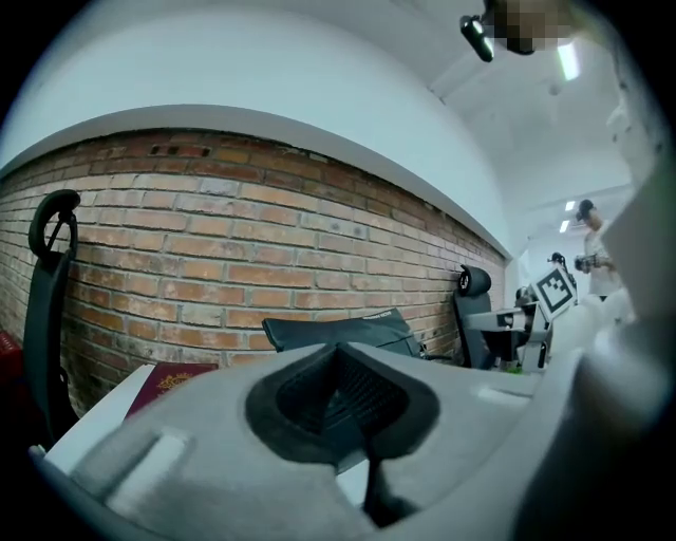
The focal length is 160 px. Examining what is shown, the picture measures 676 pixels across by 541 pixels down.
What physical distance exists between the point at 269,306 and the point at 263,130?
498mm

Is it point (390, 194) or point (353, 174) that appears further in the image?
point (390, 194)

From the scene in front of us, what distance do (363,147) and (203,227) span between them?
19.94 inches

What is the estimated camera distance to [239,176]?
14.75 inches

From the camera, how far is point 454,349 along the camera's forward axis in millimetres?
847

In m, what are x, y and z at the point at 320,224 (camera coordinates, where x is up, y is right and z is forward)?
(0.134, -0.052, 0.480)

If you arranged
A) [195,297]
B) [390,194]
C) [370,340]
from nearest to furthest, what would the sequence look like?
1. [370,340]
2. [195,297]
3. [390,194]

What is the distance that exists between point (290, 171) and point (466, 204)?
903 millimetres

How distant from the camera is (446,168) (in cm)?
62.5

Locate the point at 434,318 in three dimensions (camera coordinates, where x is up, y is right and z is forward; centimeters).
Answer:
(-26.2, 50.2, 73.0)

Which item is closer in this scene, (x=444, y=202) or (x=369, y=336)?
(x=369, y=336)

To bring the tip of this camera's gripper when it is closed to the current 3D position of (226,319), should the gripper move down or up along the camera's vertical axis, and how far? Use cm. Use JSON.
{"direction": "down", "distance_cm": 7.7}

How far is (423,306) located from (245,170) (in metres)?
0.868

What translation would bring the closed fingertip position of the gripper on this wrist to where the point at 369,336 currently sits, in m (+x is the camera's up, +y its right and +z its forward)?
(-0.070, 0.049, 0.161)

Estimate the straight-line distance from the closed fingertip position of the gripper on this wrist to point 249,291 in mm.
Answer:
356

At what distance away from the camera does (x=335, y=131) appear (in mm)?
369

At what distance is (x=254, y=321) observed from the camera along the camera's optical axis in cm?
37.6

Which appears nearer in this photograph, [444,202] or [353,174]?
[353,174]

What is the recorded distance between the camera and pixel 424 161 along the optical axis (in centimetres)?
54.2

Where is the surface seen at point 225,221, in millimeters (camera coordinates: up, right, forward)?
(122, -292, 358)

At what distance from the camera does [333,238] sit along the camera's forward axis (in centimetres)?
49.7

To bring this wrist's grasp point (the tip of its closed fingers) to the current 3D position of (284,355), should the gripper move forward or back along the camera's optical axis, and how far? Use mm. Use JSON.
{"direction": "back", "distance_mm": 22}

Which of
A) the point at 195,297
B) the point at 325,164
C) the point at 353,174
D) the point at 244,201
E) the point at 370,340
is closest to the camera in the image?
the point at 370,340

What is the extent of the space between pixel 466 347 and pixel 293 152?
112.4cm

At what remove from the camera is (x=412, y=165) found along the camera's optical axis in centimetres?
50.3

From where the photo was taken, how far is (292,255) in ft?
1.428

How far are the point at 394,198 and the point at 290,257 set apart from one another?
513 millimetres
